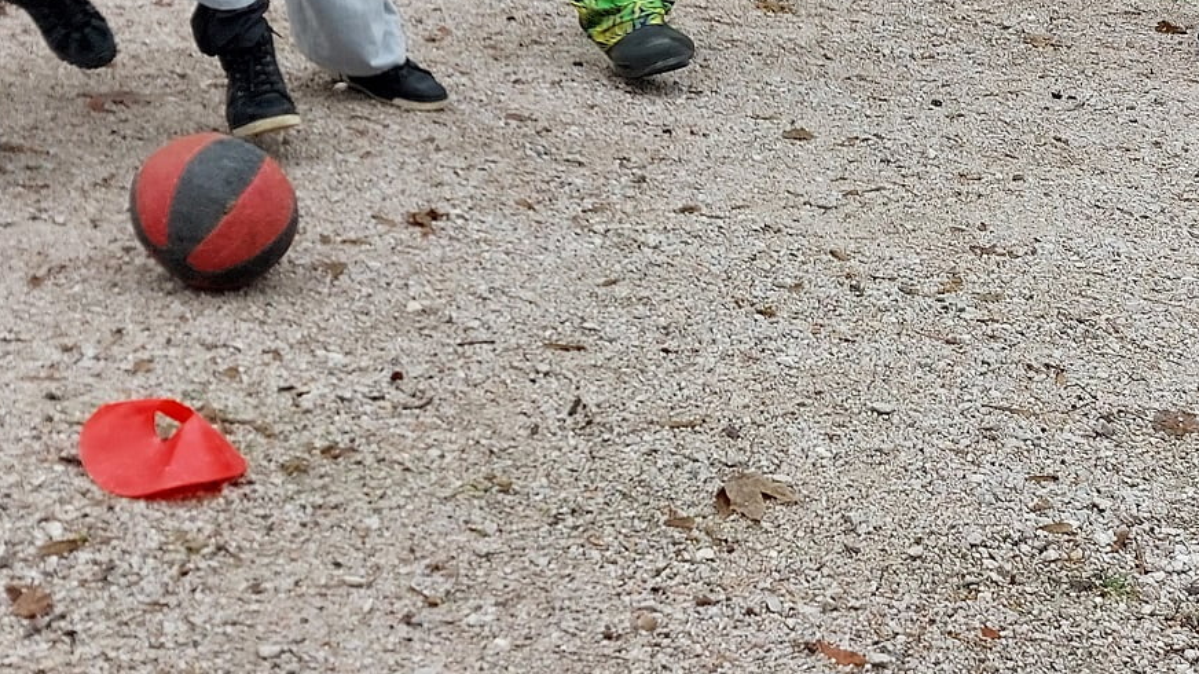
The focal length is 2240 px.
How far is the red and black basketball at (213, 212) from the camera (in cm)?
400.8
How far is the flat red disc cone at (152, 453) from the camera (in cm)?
342.0
